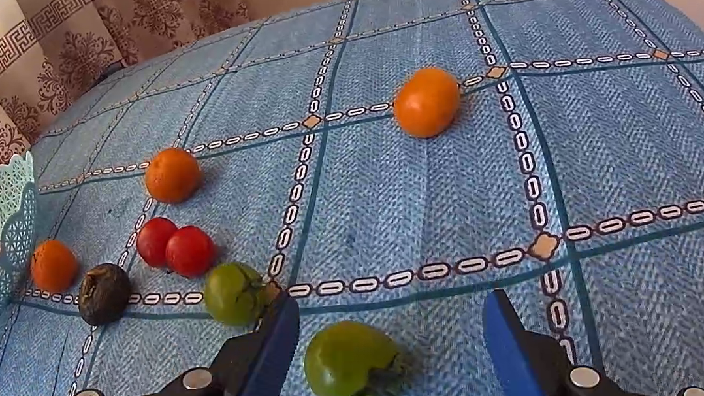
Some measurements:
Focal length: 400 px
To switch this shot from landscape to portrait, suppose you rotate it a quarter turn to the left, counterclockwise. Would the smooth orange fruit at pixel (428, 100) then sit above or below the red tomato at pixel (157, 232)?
above

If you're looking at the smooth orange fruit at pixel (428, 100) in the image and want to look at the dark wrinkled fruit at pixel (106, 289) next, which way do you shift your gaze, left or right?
left

